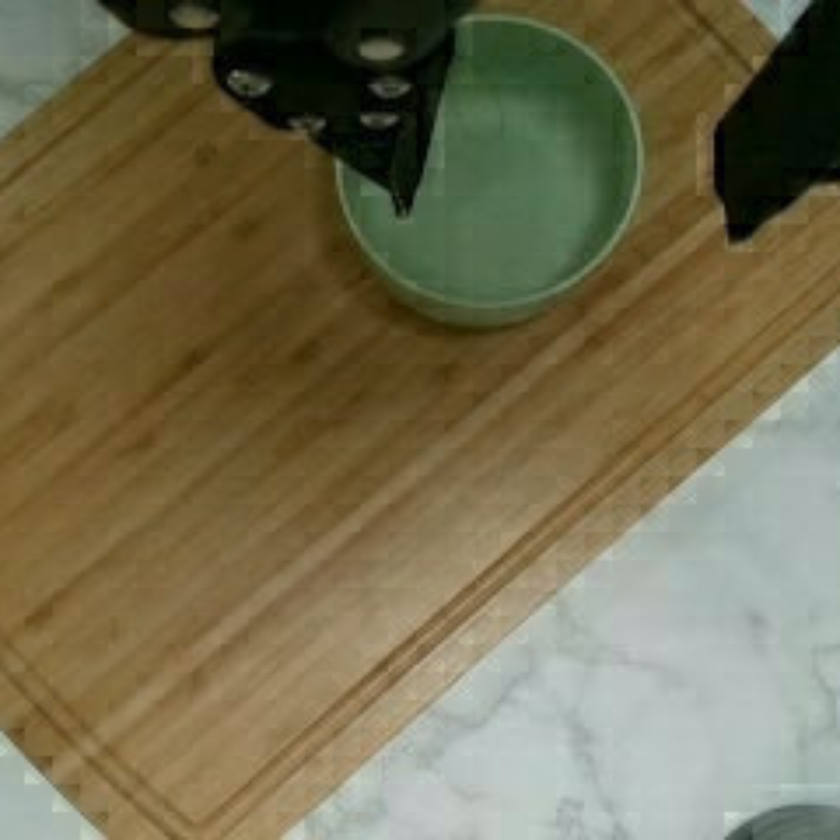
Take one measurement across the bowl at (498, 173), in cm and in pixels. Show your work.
Physical size ≈ 12.1 cm
Edges: (397, 293), (600, 62)
Apparent size = √((600 - 397)² + (293 - 62)²) = 308 px
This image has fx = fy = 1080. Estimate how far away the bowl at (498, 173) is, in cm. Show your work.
Depth = focal length × physical size / apparent size = 1080 × 12.1 / 308 = 42.4 cm
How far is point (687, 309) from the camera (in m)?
0.445
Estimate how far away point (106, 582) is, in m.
0.433
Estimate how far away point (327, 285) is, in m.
0.447
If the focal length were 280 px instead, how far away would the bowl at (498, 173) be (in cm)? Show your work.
Depth = focal length × physical size / apparent size = 280 × 12.1 / 308 = 11.0 cm
